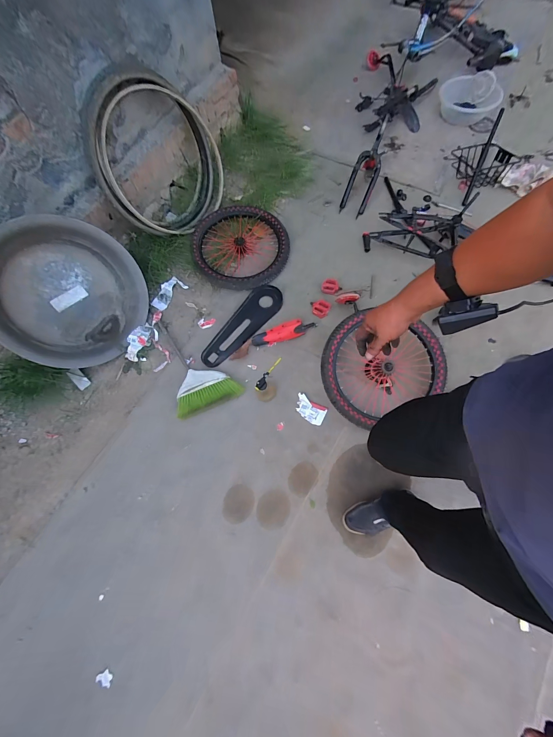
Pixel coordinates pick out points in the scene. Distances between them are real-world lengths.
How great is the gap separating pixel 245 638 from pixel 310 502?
455mm

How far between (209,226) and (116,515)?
4.450 ft

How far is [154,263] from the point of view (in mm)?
1434

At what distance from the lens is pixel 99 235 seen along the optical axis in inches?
47.49

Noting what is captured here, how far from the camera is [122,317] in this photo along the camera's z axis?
1381 mm

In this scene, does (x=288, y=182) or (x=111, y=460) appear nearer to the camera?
(x=111, y=460)

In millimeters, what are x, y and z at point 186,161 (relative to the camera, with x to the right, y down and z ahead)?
(-496, -1139, 1578)

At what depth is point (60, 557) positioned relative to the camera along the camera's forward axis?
3.339 feet

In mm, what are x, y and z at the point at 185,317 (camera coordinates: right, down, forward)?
(-441, -249, 1392)

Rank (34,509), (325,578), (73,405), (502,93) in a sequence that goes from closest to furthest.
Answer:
(325,578) < (34,509) < (73,405) < (502,93)

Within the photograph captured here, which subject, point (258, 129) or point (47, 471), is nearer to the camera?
point (47, 471)

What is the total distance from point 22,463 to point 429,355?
167.6cm

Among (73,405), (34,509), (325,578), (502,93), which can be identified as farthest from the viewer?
(502,93)

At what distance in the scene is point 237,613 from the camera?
942 mm

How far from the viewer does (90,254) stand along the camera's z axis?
1.272 meters

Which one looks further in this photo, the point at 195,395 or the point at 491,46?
the point at 491,46

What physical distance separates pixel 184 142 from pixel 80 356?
4.082 feet

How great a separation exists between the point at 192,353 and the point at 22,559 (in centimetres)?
96.0

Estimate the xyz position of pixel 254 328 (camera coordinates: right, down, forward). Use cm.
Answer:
(-10.2, -18.5, 132.2)

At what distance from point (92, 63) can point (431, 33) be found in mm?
1872

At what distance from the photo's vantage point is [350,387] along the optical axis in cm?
113.3

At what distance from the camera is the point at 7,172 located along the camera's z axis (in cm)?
101.4

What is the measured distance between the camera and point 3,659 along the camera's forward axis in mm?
924
